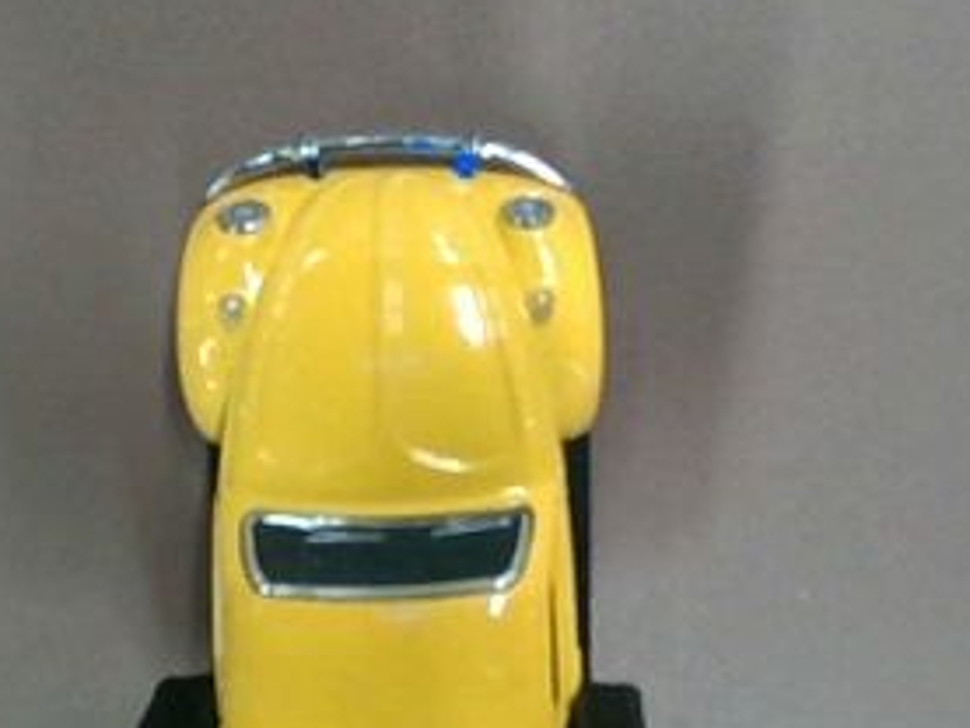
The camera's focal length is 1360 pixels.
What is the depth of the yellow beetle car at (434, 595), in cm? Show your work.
Actual size: about 3.9 cm
Edge pixels: (215, 595), (583, 595)
Size in pixels = 583 - 215 = 368 px
Distance from the camera = focal length * actual size / size in pixels = 1360 * 3.9 / 368 = 14.4 cm
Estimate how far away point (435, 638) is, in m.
0.138
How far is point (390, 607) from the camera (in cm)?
13.8
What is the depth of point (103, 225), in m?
0.158
